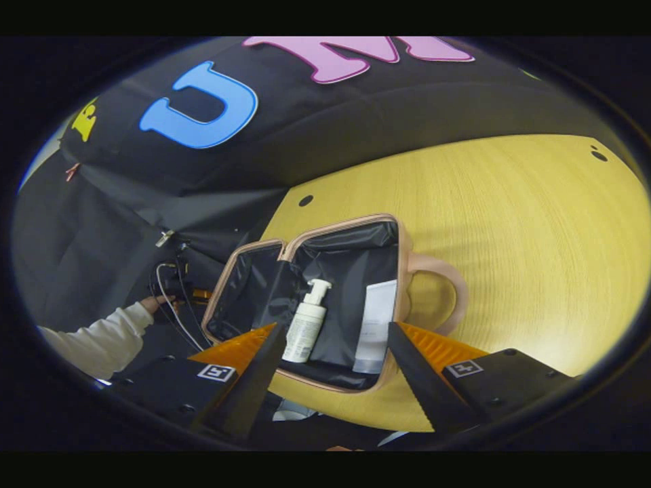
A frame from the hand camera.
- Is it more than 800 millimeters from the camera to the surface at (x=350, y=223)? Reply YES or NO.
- NO.
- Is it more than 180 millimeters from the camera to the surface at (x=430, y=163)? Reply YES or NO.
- YES.
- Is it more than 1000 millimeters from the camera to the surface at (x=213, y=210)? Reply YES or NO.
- NO.
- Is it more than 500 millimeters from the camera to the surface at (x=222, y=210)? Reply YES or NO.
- YES.
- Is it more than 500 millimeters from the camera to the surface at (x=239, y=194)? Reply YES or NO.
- YES.
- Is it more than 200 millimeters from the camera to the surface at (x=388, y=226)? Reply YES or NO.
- YES.
